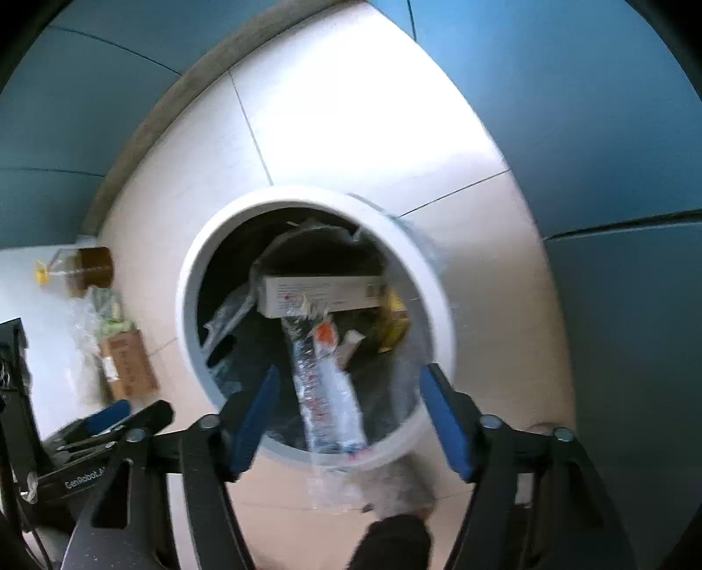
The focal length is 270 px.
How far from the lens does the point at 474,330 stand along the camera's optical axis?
0.35 m

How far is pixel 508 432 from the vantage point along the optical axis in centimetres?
6.5

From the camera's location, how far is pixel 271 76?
371mm

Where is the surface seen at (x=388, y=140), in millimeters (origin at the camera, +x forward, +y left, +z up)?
(337, -56, 224)

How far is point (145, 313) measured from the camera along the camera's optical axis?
555 millimetres

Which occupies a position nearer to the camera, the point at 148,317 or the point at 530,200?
the point at 530,200

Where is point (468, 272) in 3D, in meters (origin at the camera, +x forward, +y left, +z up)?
(0.337, -0.160, 0.034)

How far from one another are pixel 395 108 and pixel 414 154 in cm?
8.3

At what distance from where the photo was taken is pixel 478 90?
0.22 meters

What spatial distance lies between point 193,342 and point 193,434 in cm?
18.3

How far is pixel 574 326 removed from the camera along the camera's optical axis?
253 mm

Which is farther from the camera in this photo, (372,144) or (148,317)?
(148,317)

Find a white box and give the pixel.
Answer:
(316,294)

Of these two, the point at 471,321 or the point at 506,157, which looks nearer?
the point at 506,157

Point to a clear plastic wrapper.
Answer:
(329, 394)

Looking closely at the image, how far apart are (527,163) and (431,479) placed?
51.4cm

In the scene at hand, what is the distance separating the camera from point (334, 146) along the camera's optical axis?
36.2cm

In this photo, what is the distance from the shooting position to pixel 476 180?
312mm

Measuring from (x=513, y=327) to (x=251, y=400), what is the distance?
0.36 m
